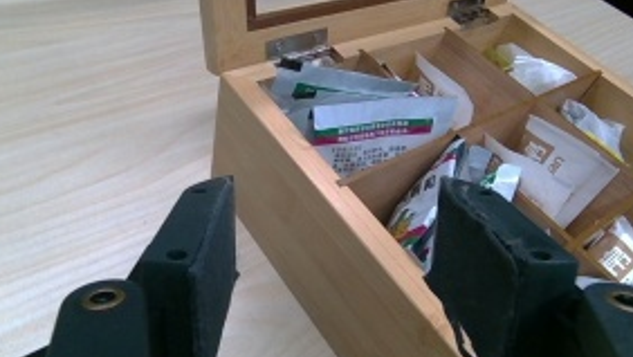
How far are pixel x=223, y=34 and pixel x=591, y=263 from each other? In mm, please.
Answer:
183 millimeters.
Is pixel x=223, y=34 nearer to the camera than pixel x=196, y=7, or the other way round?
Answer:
Pixel x=223, y=34.
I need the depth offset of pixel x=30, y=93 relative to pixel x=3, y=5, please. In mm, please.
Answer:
-51 millimeters.
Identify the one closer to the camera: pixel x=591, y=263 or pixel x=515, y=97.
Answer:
Pixel x=591, y=263.
